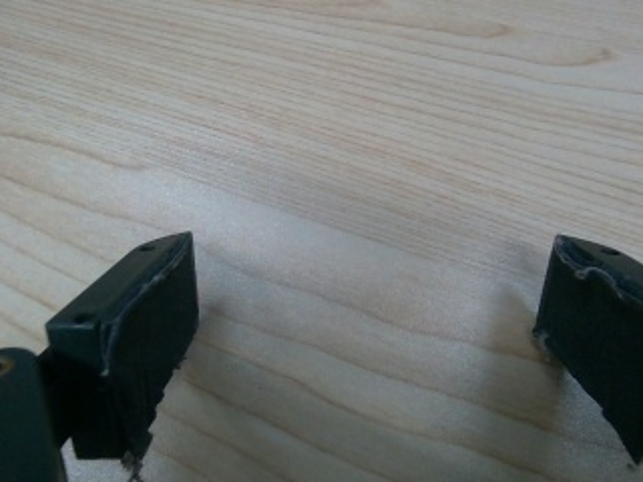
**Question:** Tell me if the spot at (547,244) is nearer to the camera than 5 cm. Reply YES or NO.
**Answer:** NO

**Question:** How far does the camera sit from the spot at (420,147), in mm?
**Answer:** 128 mm

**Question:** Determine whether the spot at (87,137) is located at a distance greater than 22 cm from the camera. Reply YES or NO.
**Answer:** NO

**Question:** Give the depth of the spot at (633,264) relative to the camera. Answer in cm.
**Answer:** 7.5 cm

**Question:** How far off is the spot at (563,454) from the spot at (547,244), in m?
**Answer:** 0.050 m

